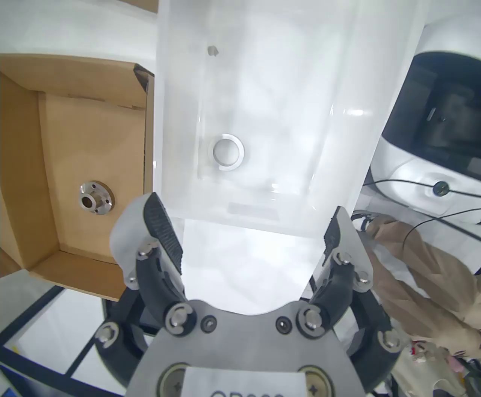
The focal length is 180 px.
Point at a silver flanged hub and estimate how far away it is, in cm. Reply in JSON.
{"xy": [95, 197], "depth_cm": 27.4}
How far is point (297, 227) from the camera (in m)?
0.292
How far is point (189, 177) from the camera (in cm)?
27.1
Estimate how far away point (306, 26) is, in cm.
19.9
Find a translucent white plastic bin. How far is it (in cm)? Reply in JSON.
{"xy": [180, 112], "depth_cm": 22.9}
